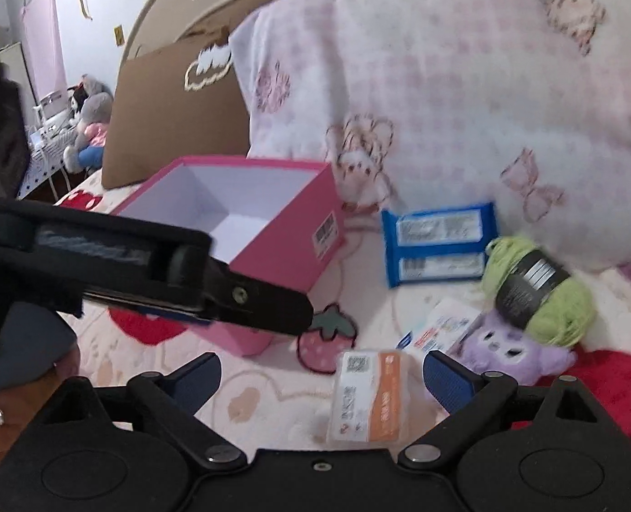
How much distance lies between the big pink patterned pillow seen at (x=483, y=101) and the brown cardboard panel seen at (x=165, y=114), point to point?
Just about 62.6 centimeters.

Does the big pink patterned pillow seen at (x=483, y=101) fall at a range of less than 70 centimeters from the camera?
yes

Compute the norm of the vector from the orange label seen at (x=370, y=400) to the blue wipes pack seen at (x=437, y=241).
18.4 centimeters

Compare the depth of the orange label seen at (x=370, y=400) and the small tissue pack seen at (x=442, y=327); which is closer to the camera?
the orange label

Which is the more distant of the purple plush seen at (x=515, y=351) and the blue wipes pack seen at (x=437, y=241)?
The more distant is the blue wipes pack.

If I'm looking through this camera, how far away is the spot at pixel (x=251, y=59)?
Close to 47.5 centimeters.

